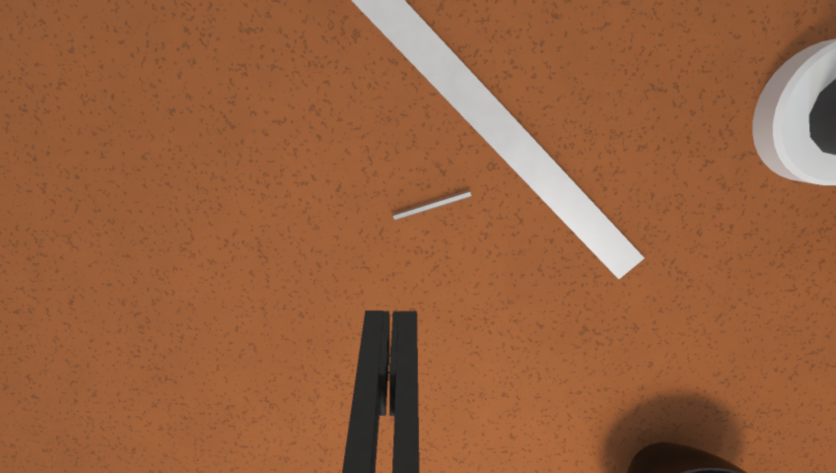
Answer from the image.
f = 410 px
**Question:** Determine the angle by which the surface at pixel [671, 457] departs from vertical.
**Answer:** 23 degrees

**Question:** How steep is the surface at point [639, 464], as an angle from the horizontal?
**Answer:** 59 degrees

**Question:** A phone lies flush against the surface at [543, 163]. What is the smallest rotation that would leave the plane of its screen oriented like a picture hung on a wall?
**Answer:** 90 degrees

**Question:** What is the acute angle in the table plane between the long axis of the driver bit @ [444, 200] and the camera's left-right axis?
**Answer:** 18 degrees

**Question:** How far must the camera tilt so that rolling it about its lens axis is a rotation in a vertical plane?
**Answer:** 74 degrees

